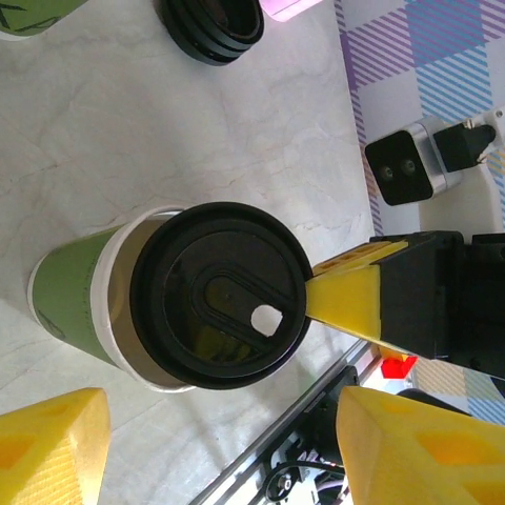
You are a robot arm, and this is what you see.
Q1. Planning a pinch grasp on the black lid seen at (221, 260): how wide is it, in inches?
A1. 3.2

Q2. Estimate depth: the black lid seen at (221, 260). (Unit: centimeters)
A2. 18.5

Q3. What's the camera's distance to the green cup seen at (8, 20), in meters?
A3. 0.228

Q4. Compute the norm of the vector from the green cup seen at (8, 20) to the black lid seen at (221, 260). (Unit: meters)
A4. 0.183

